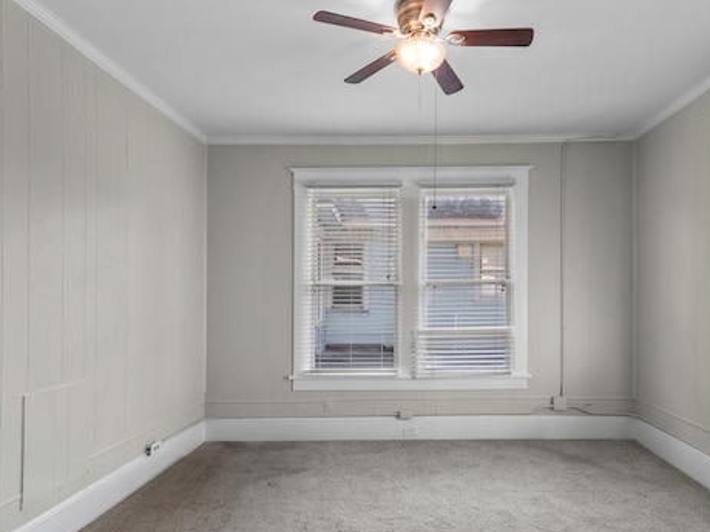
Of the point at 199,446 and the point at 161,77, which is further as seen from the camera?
the point at 199,446

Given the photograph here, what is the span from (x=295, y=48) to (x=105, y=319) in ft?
6.34

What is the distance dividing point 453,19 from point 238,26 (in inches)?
42.5

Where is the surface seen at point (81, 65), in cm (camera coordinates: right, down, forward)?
(-148, -110, 291)

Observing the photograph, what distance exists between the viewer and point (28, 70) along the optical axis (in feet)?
8.31

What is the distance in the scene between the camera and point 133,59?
10.1 ft

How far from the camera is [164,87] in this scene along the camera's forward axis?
3.50m

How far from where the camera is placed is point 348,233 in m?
4.54

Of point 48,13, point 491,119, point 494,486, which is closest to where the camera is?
point 48,13

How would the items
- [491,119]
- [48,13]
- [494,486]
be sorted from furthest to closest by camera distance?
[491,119] > [494,486] > [48,13]

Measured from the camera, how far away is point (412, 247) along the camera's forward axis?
4.49 metres

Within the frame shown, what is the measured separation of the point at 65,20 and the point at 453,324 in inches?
134

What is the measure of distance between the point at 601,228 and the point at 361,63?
104 inches

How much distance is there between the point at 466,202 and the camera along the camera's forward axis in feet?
14.5

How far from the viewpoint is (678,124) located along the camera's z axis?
11.4 ft

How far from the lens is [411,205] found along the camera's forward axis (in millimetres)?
4482

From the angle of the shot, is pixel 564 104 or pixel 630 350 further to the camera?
pixel 630 350

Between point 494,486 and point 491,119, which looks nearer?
point 494,486

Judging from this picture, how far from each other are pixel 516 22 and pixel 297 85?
1493 millimetres

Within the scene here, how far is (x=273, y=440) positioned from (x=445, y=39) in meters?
3.52

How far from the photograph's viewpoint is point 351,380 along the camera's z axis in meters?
4.50

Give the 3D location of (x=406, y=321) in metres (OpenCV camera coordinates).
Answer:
(0.47, 0.49, 4.49)

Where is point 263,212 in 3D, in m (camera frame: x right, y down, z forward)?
(-0.80, -0.48, 4.62)
